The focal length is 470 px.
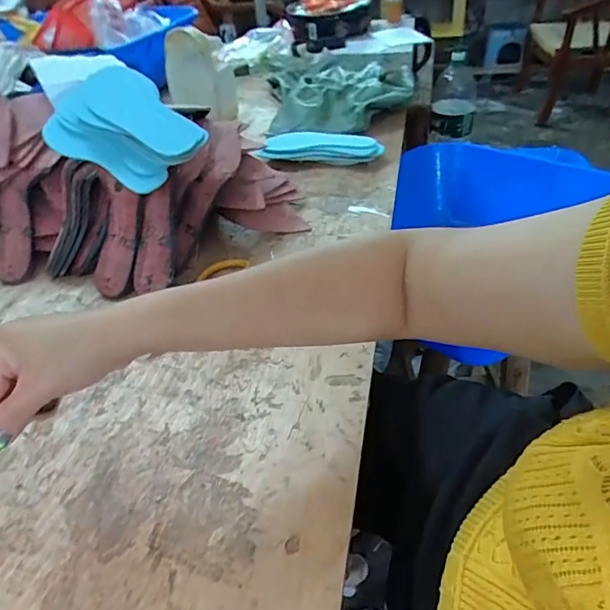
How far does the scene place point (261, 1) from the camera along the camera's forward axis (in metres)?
2.239

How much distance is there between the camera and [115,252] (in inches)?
24.76

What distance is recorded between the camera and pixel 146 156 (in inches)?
22.58

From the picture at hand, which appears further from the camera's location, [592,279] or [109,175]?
[109,175]

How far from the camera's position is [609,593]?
19.2cm

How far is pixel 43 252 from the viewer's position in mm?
721

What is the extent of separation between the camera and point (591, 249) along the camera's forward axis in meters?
0.232

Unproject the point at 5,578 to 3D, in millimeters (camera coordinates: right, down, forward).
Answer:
(-244, 224, 381)

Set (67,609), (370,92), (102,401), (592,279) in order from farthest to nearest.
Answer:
(370,92) > (102,401) > (67,609) > (592,279)

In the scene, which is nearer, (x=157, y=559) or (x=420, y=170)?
(x=157, y=559)

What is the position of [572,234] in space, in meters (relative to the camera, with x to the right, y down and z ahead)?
(0.169, -0.044, 0.294)

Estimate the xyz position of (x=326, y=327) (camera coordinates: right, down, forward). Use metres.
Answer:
(0.017, 0.017, 0.367)

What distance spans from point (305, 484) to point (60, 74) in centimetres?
68.9

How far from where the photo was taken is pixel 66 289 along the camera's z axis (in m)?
0.675

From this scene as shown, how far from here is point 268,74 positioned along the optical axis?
1376mm

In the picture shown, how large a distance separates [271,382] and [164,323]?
0.654ft

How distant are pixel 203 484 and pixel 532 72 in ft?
8.848

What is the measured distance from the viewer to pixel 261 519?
0.398 m

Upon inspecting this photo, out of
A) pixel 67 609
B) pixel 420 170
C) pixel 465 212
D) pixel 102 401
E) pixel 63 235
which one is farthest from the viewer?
pixel 465 212

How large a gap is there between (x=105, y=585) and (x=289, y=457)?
17.9cm

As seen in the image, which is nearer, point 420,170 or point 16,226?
point 16,226

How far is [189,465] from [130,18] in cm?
122.4

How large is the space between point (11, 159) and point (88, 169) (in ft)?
0.488
